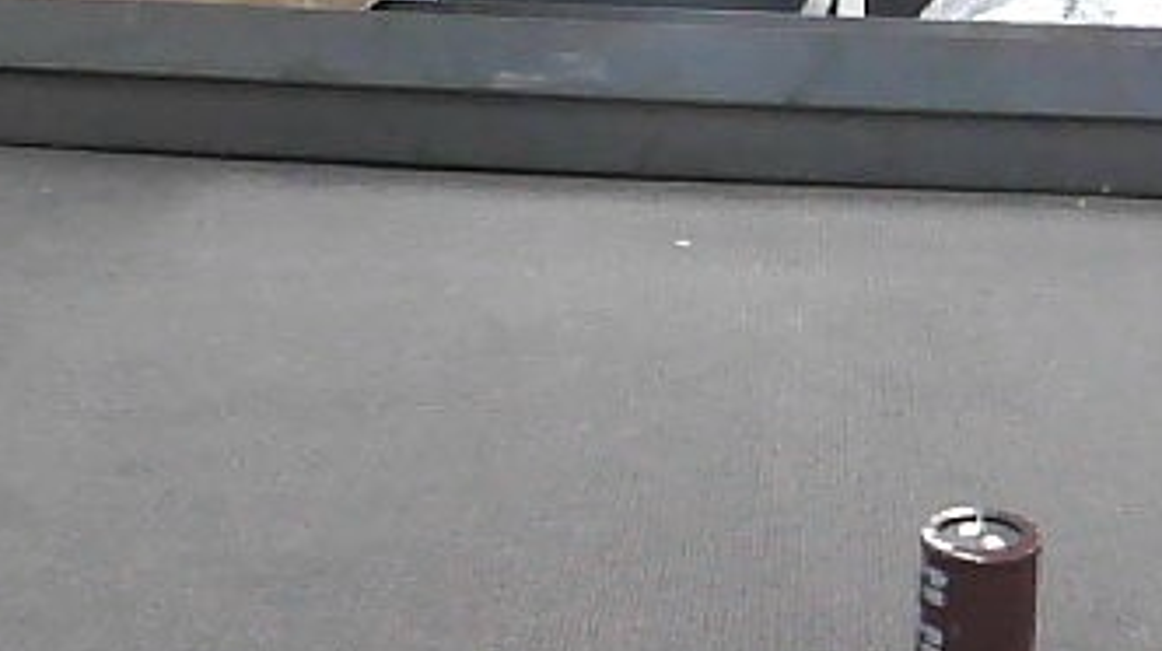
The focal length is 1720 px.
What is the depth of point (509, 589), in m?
0.483
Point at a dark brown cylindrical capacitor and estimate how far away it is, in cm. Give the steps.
Location: (981, 554)
Endpoints: (923, 603), (1034, 607)
Span in the image = √((1034 − 923)² + (607 − 603)²) = 111 px
Physical span ≈ 2.7 cm
Distance = focal length × physical span / span in the image = 1720 × 2.7 / 111 = 41.8 cm
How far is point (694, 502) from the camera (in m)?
0.537
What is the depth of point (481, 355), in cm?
65.1
